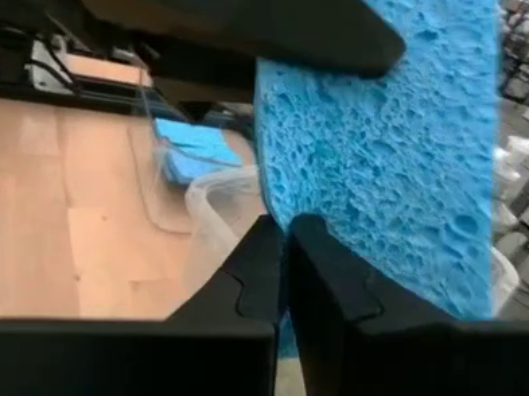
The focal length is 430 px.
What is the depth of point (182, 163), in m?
0.531
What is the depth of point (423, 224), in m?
0.103
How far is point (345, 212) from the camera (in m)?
0.104
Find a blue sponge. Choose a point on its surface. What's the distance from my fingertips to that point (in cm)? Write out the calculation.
Where the fingertips would meet: at (276, 229), depth: about 10.9 cm
Blue sponge: at (374, 146), depth: about 10.3 cm
Ahead = object depth - fingertip depth = 10.3 - 10.9 = -0.6 cm
Right of the fingertips: about 2.3 cm
Down from the fingertips: about -2.1 cm
Distance = sqrt(ahead^2 + right^2 + down^2) = sqrt((-0.6)^2 + 2.3^2 + (-2.1)^2) = 3.2 cm
